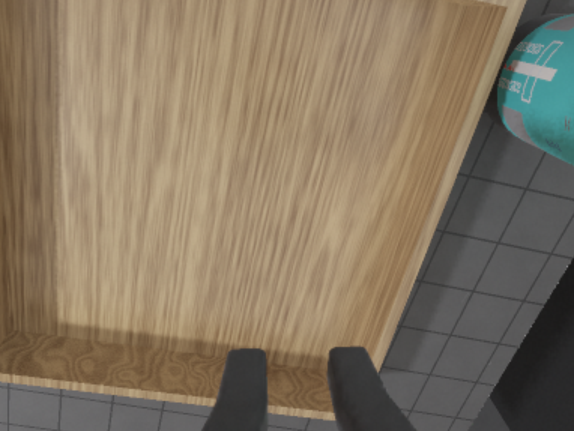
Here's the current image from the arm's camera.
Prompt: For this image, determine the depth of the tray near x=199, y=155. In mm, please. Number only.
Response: 239

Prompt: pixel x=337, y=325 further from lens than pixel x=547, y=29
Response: yes

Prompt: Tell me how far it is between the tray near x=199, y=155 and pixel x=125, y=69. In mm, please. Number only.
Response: 53

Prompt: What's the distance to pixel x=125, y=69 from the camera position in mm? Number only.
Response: 219

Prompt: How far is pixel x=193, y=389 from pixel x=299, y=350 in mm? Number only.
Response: 72

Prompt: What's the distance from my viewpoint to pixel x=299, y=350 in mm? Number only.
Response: 297

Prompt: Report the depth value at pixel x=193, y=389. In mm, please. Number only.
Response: 263

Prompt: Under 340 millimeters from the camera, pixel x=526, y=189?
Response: yes

